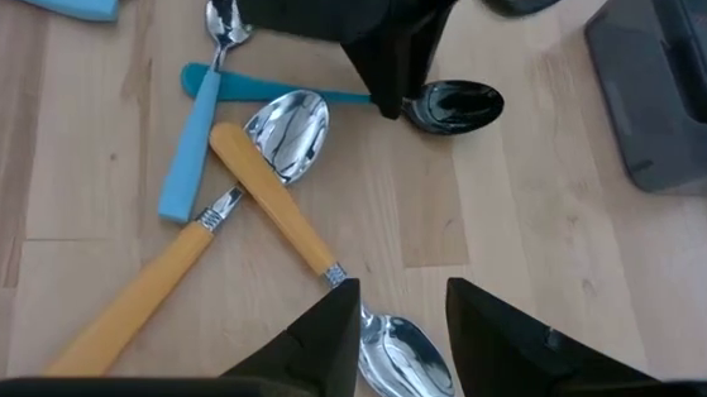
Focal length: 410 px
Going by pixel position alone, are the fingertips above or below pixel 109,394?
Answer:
above
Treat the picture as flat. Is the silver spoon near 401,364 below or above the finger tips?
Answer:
below
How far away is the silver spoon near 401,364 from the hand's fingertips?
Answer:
approx. 11.0 cm
